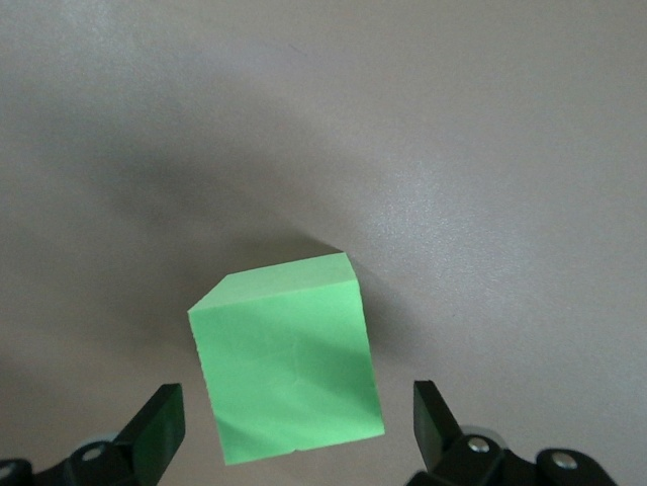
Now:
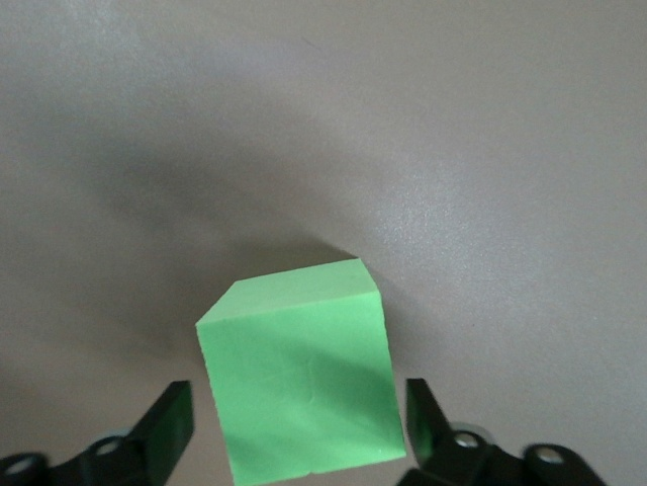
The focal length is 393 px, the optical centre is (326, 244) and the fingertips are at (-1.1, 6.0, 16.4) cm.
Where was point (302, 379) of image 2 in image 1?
[287, 362]
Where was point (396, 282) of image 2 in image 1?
[380, 275]
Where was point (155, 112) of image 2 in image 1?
[150, 115]
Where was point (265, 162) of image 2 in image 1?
[255, 162]
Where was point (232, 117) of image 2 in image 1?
[223, 120]
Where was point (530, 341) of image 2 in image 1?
[507, 330]
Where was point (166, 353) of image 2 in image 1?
[162, 343]
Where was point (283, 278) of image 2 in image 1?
[271, 271]
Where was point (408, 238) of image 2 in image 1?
[391, 233]
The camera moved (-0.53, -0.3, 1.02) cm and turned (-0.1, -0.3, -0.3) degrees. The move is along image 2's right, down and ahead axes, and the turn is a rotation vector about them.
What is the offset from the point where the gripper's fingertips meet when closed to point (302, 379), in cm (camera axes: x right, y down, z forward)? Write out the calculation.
Same point in image 1: (287, 362)
Lens distortion: small
With the camera's turn undone = (287, 362) rotated by (0.1, 0.3, 0.3) degrees = (288, 361)
Shift in y = 361 - 379 = -18 px
Pixels from centre = 361 - 244 = 117 px
Depth = (focal length · move down - pixels from centre · move ahead) / shift = (393 · (-0.3) - 117 · 1.02) / (-18) = (-117.9 - 119.34) / (-18) = -237.24 / (-18) = 13.2 cm
Right of the camera = (x - centre x) · depth / focal length = (302 - 326) · 13.2 / 393 = -0.8 cm
Down from the camera = (y - centre y) · depth / focal length = (379 - 244) · 13.2 / 393 = 4.5 cm
Offset = (right, down, depth) - fingertips = (-0.8, 4.5, 13.2) - (-1.1, 6.0, 16.4) = (0.3, -1.5, -3.2) cm
Between the fingers? maybe
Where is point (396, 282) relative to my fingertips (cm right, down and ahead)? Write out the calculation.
Same point in image 1: (380, 275)
Lens distortion: small
With the camera's turn undone = (380, 275) rotated by (0.1, 0.3, 0.3) degrees = (382, 275)
Shift in x = 382 - 396 = -14 px
Pixels from centre = 382 - 326 = 56 px
Depth = (focal length · move right - pixels from centre · move ahead) / shift = (393 · (-0.53) - 56 · 1.02) / (-14) = (-208.29 - 57.12) / (-14) = -265.41 / (-14) = 19.0 cm
Right of the camera = (x - centre x) · depth / focal length = (396 - 326) · 19.0 / 393 = 3.4 cm
Down from the camera = (y - centre y) · depth / focal length = (282 - 244) · 19.0 / 393 = 1.8 cm
Offset = (right, down, depth) - fingertips = (3.4, 1.8, 19.0) - (-1.1, 6.0, 16.4) = (4.5, -4.2, 2.6) cm
Between the fingers? no
